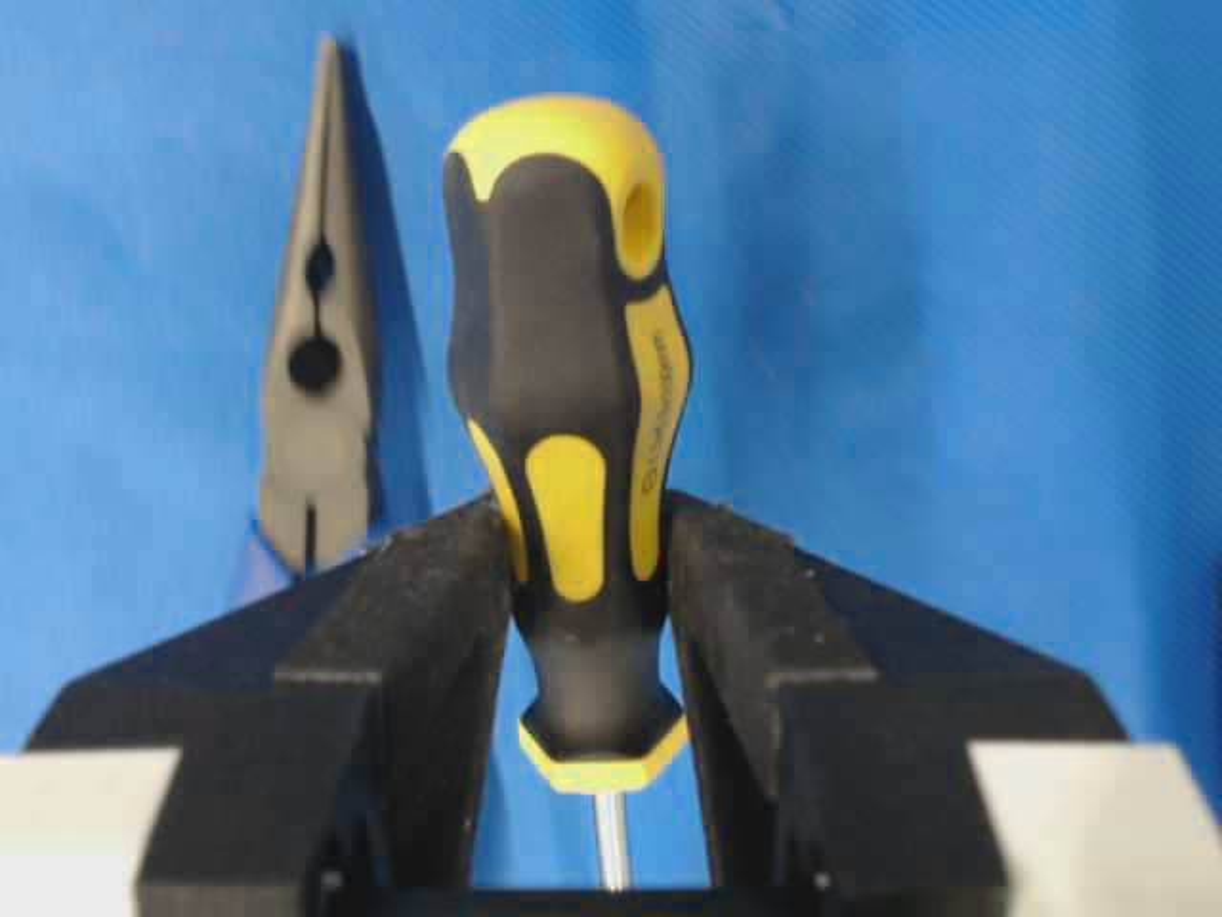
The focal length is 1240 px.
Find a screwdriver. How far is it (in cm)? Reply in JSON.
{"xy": [564, 423], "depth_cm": 12.5}
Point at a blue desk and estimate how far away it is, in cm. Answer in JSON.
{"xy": [955, 287], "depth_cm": 18.4}
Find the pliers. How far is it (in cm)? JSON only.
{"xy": [316, 409], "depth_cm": 18.4}
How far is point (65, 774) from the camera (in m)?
0.079
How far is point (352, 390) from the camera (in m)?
0.183
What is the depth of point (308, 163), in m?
0.180
